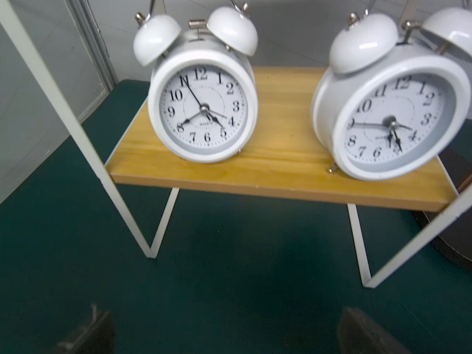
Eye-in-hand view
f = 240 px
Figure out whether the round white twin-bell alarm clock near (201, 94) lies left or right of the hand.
Left.
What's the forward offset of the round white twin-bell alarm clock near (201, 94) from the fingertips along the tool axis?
Roughly 12.7 cm.
